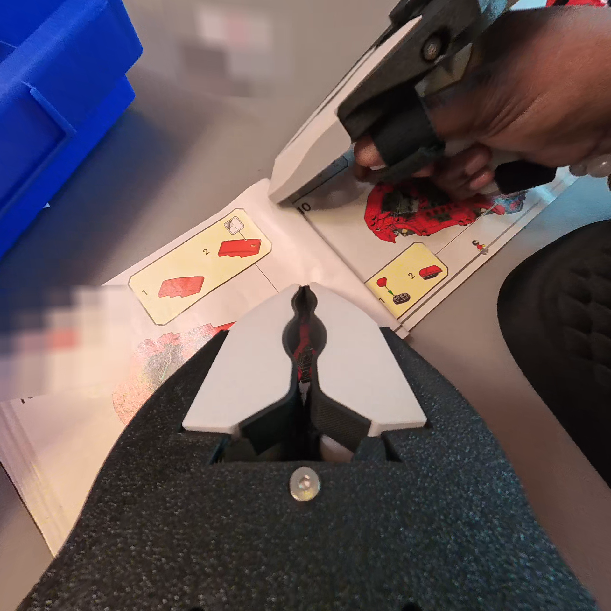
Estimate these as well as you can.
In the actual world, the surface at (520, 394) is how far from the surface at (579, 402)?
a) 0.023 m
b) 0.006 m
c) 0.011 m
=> a) 0.023 m
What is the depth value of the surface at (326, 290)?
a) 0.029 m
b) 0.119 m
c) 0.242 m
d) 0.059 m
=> b) 0.119 m
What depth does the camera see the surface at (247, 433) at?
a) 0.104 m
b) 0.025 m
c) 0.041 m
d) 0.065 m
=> d) 0.065 m
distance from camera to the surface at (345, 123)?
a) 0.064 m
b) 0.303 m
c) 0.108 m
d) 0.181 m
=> c) 0.108 m
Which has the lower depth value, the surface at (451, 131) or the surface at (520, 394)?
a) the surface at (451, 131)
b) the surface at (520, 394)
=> a) the surface at (451, 131)
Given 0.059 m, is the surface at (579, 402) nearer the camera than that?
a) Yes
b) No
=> b) No
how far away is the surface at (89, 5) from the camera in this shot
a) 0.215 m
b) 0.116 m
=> b) 0.116 m
